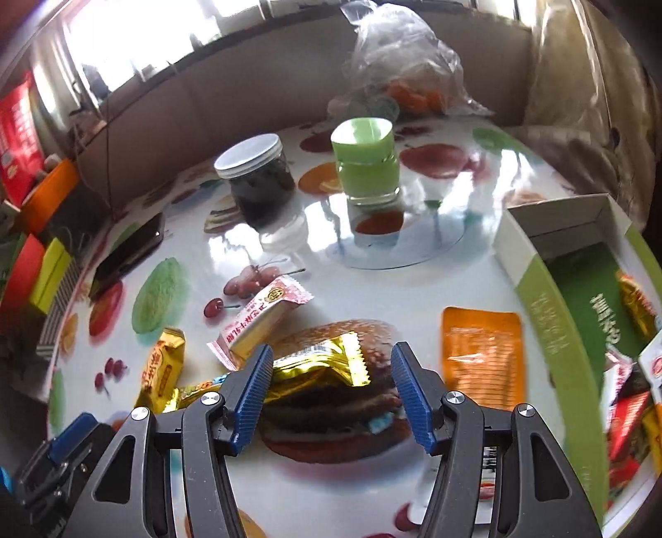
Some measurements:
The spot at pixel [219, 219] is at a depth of 26 cm.
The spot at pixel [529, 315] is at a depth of 12 cm.
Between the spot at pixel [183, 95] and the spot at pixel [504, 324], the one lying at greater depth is the spot at pixel [183, 95].
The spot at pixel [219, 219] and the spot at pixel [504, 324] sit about 28 cm from each other.
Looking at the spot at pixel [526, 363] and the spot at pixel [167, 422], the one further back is the spot at pixel [526, 363].
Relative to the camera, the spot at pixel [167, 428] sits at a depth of 6 cm.
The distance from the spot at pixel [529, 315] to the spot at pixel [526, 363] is 3 cm.
